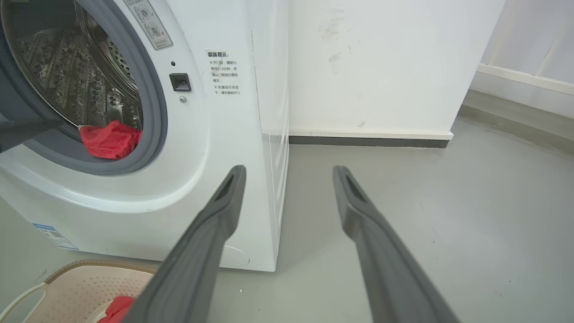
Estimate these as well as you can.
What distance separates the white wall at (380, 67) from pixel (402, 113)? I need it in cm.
21.4
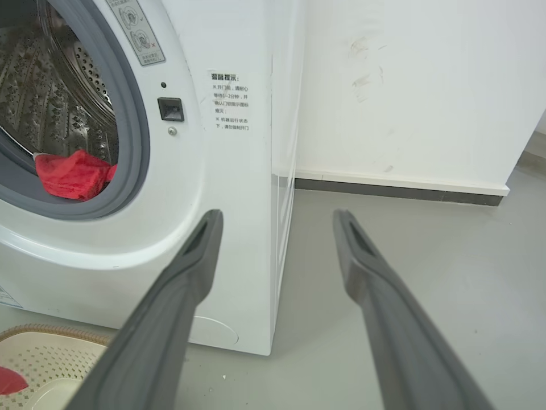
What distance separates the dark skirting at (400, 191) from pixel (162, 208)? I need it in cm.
81.6
